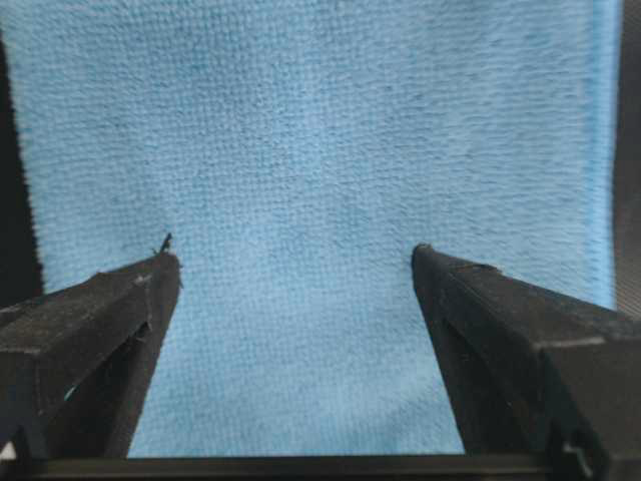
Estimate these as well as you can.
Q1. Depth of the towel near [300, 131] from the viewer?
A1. ~16.9 centimetres

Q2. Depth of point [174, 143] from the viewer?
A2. ~17.0 centimetres

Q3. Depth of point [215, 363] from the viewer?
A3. ~18.5 centimetres

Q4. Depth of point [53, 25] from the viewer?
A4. ~16.3 centimetres

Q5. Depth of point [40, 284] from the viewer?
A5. ~18.1 centimetres

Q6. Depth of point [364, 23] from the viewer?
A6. ~16.3 centimetres

